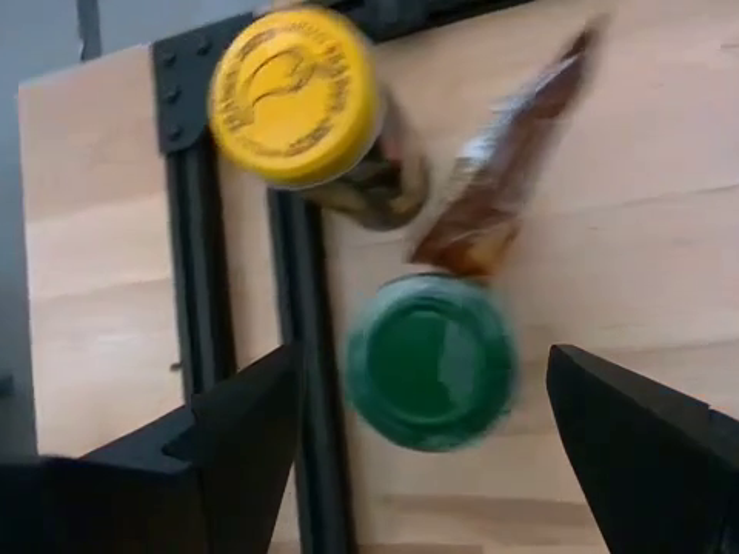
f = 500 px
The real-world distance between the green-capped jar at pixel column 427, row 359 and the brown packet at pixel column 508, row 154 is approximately two inches.
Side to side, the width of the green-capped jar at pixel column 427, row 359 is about two inches.
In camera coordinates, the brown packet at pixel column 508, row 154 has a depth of five inches.
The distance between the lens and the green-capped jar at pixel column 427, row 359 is five inches.
